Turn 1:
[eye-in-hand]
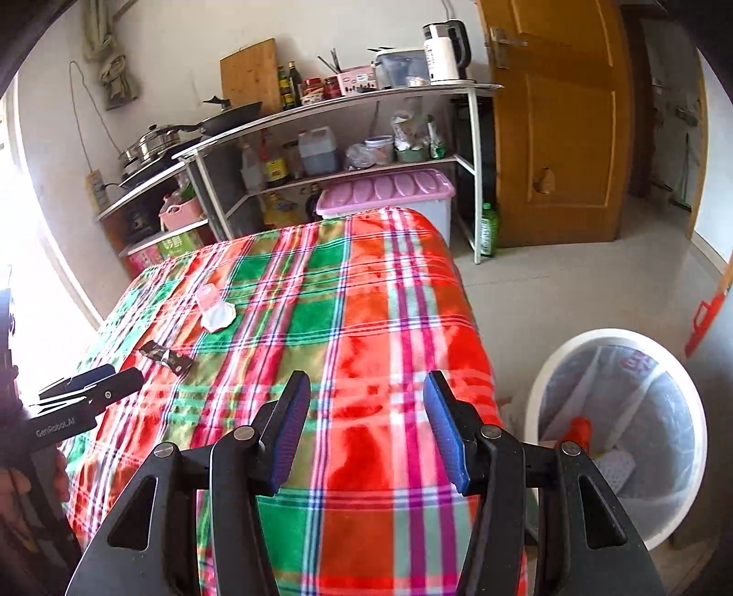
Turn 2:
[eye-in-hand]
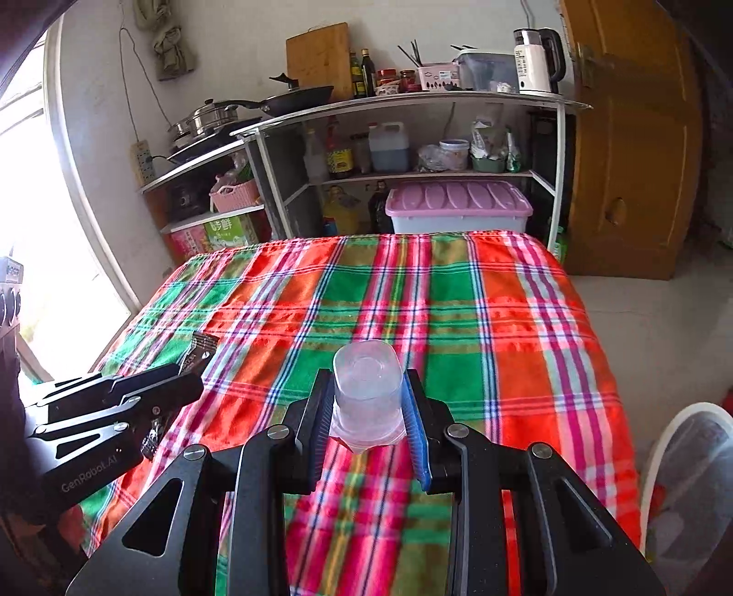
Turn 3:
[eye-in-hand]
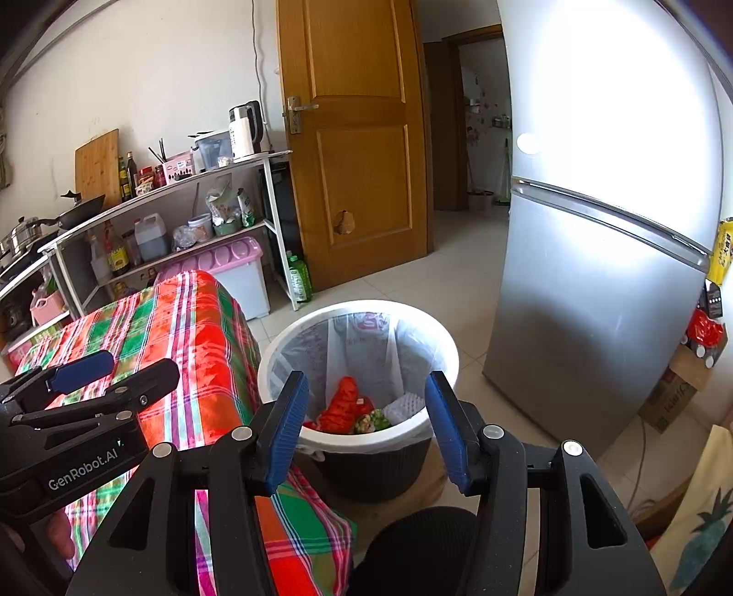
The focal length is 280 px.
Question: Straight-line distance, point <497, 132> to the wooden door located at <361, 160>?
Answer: approx. 2648 millimeters

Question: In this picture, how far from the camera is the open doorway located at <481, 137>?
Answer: approx. 2634 millimeters

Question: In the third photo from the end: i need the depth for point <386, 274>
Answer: approx. 291 millimeters

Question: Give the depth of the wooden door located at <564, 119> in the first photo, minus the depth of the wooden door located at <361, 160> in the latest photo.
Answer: -523 millimeters

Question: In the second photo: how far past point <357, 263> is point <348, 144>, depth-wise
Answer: approx. 720 millimeters

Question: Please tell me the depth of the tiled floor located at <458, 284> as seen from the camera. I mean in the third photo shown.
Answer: approx. 1410 millimeters

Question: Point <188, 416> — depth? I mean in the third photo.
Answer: approx. 208 millimeters

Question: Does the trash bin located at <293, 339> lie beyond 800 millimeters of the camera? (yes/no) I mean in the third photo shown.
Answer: no

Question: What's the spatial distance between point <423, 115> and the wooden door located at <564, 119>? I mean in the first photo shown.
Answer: approx. 610 millimeters

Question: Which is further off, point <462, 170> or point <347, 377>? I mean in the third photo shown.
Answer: point <462, 170>

